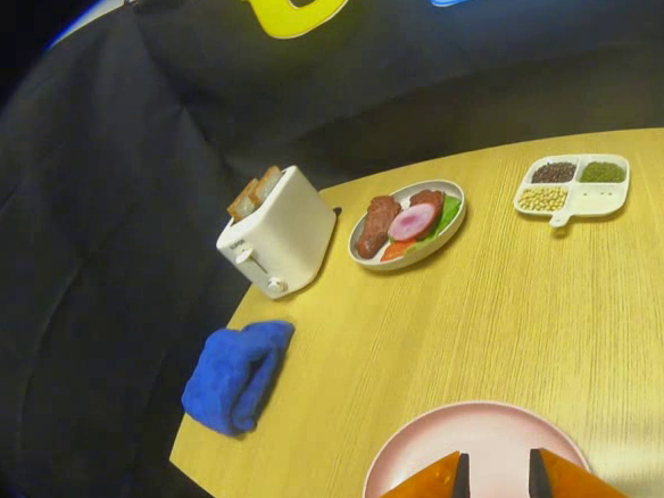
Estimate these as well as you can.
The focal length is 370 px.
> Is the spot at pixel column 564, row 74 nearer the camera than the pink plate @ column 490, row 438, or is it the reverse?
I'd say the pink plate @ column 490, row 438.
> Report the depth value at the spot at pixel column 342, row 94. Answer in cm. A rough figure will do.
Close to 78 centimeters.
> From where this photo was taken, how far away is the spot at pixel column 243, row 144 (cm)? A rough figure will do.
Close to 104 centimeters.
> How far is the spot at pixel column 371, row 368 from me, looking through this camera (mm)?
The spot at pixel column 371, row 368 sits about 386 millimeters away.
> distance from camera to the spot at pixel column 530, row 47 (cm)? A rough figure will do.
Looks like 50 centimeters.
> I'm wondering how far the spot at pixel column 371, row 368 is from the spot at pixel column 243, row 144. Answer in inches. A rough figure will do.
Somewhere around 35 inches.
